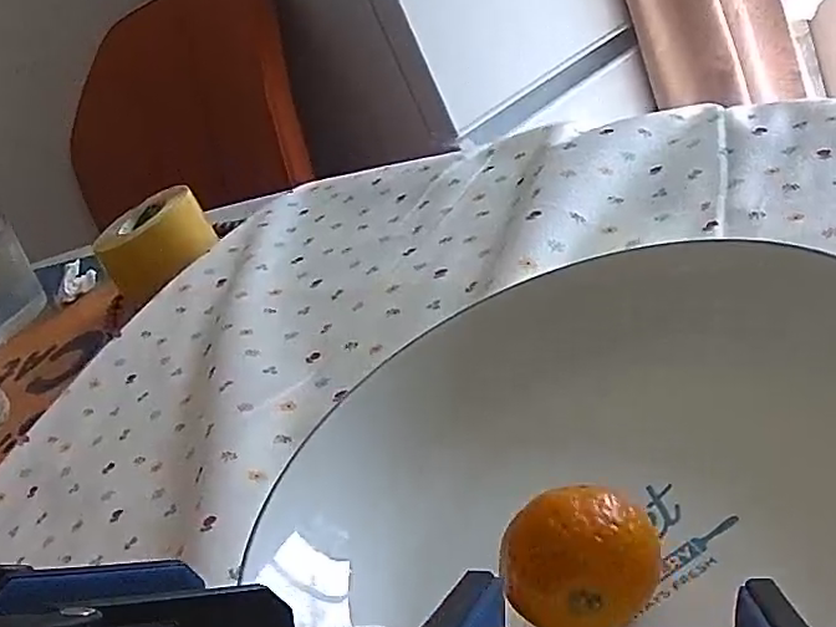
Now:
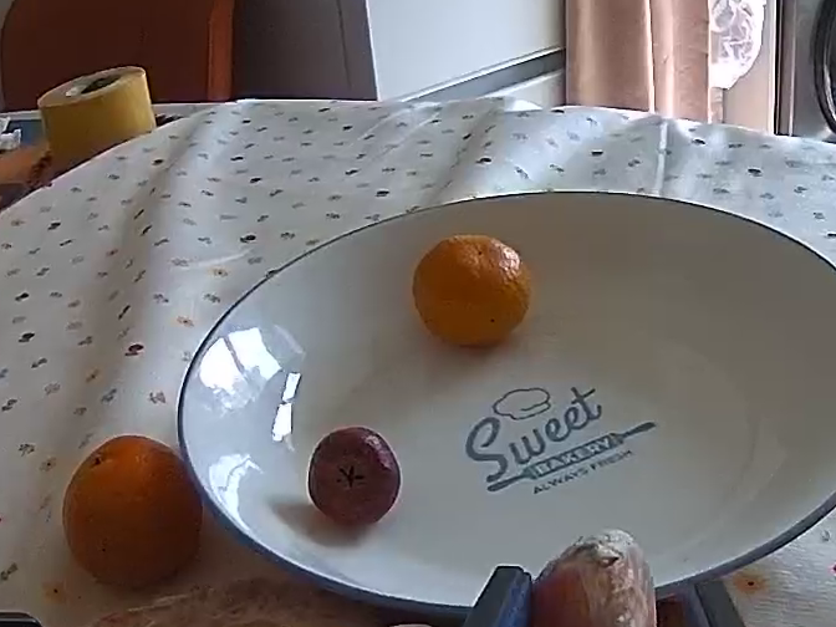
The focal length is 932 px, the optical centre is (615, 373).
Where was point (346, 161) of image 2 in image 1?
[402, 239]
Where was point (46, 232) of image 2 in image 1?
[123, 387]
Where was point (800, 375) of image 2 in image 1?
out of view
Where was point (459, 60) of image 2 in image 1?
[529, 63]
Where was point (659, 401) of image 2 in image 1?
[741, 487]
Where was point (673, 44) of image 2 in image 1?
out of view
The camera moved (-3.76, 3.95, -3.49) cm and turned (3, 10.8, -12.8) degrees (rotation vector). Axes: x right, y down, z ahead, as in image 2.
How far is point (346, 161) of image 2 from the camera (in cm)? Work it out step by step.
Same point in image 1: (402, 239)
Lens distortion: too large to triangulate
Depth by eye ≈ 51.0 cm
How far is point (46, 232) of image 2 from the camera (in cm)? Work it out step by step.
Same point in image 1: (123, 387)
Lens distortion: too large to triangulate
Depth by eye ≈ 44.3 cm
